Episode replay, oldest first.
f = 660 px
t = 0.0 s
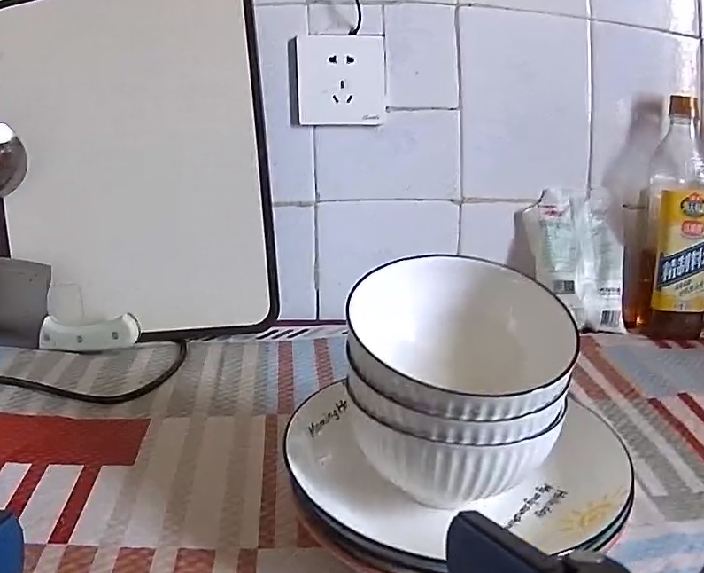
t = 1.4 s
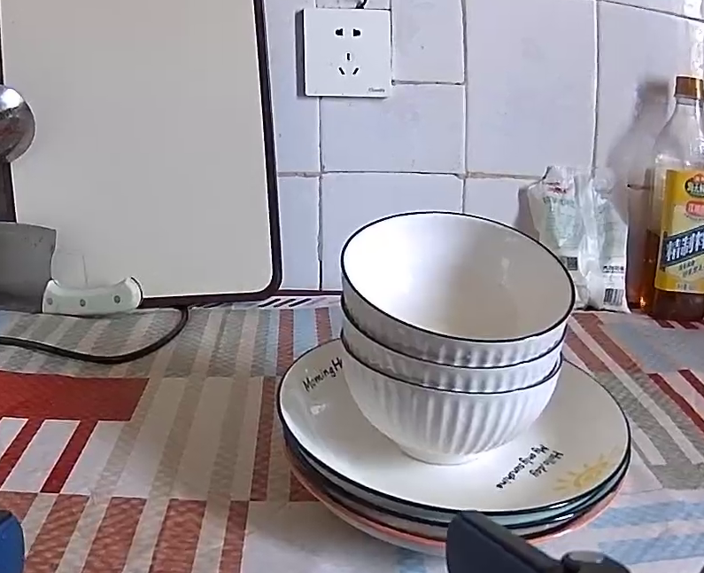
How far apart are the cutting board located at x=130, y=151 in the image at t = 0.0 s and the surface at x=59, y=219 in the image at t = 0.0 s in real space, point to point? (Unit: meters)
The distance is about 0.099 m.

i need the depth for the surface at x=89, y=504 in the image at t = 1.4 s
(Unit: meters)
I'd say 0.336 m.

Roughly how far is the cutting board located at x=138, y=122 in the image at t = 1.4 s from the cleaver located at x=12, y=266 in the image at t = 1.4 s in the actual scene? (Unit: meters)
Best guess: 0.200 m.

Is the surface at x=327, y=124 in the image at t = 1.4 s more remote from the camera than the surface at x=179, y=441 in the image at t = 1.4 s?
yes

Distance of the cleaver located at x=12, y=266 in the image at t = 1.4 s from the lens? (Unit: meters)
It's about 0.619 m away.

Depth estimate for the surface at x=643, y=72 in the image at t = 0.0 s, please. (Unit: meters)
0.665 m, roughly.

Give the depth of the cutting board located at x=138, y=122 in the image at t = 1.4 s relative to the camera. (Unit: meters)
Its depth is about 0.606 m.

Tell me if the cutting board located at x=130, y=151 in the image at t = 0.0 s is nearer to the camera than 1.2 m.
yes

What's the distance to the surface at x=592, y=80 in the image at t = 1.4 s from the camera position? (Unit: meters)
The depth is 0.665 m.

